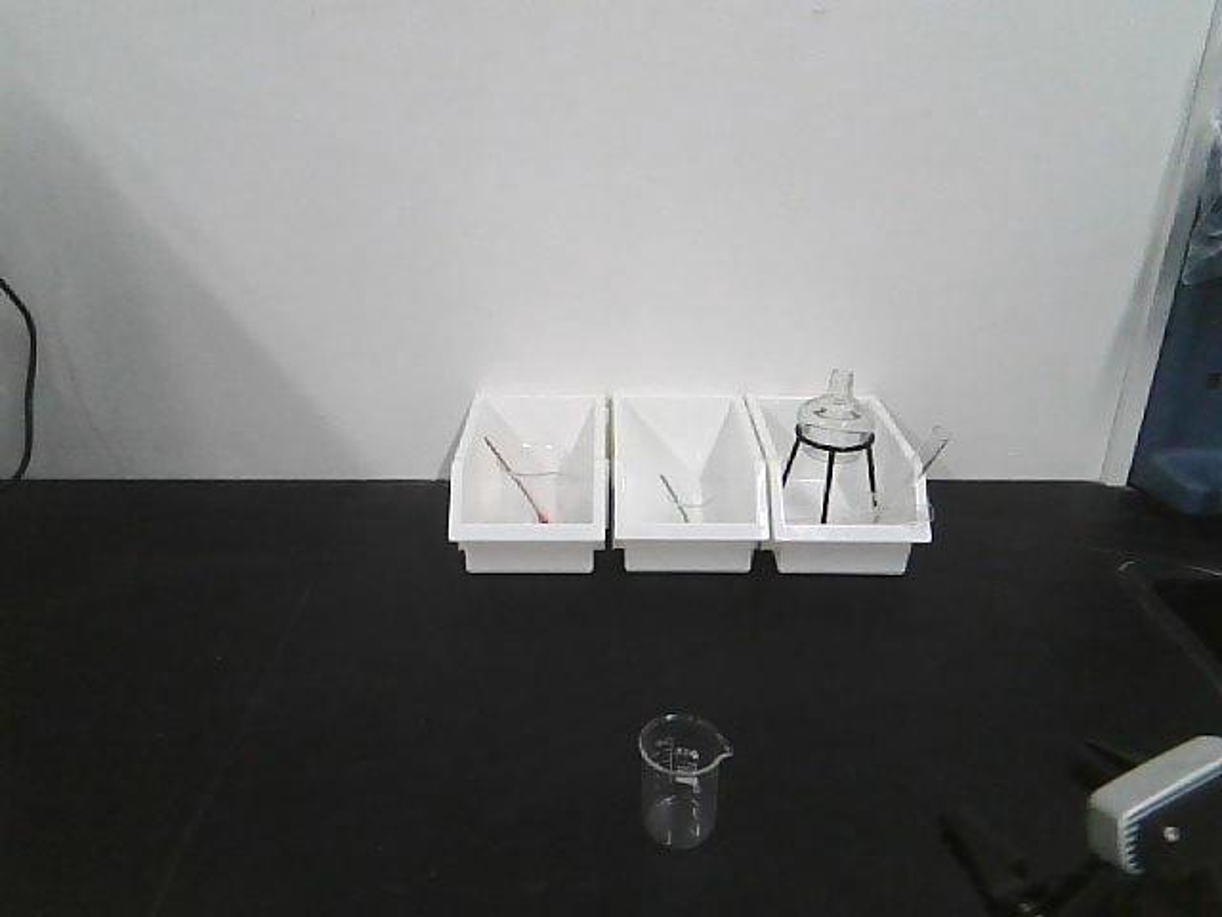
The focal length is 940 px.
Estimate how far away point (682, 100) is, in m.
0.975
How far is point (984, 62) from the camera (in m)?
0.966
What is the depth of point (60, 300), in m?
1.053
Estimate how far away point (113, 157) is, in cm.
99.4
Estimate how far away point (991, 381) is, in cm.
111.0
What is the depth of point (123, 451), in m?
1.141
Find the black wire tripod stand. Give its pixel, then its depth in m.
(860, 446), 1.047 m
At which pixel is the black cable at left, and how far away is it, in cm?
(31, 358), 107.6 cm
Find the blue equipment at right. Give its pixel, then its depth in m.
(1179, 463), 1.090 m
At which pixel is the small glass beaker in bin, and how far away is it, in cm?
(533, 461), 111.7 cm
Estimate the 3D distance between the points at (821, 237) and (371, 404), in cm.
54.9
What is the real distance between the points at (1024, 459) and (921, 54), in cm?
49.3
